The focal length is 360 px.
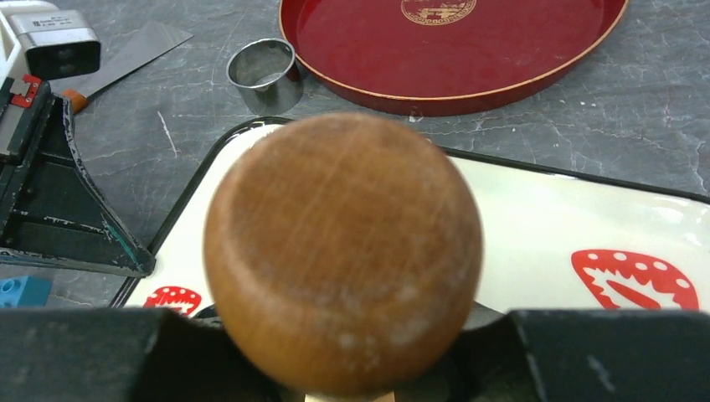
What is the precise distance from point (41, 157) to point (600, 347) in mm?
274

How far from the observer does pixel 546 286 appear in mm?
202

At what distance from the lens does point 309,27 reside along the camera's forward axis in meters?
0.363

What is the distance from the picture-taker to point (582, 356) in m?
0.031

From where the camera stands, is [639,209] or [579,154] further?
[579,154]

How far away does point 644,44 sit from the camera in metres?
0.281

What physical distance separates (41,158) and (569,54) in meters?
0.374

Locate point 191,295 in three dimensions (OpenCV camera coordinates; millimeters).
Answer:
(-107, 61, 239)

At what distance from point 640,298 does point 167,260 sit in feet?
0.947

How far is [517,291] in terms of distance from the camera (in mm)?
204

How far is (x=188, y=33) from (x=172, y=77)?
7.0 cm

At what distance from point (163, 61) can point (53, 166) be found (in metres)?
0.216

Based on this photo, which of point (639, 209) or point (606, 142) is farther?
point (606, 142)

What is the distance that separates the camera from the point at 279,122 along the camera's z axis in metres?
0.302

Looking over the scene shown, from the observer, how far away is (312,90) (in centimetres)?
32.1

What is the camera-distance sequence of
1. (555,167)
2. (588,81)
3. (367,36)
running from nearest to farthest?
(555,167) → (588,81) → (367,36)

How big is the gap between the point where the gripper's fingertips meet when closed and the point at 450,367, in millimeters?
97

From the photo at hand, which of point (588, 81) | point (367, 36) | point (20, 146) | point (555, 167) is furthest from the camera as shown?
point (367, 36)

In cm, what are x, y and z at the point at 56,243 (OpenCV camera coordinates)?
(-17.4, 2.4, 21.0)

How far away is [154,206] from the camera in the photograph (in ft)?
0.939

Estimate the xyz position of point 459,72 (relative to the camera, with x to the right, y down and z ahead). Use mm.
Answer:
(87, -107, 296)

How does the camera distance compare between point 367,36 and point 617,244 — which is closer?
point 617,244

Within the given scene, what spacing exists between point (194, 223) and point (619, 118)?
0.311m

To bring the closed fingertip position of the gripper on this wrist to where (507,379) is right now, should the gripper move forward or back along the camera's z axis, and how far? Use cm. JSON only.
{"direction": "back", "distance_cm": 11.3}

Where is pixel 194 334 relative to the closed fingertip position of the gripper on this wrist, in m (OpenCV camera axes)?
(-0.017, -0.002, -0.109)

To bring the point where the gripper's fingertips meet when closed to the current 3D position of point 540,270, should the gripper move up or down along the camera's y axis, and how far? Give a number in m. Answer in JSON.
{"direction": "down", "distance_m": 0.022}

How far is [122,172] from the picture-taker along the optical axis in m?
0.311
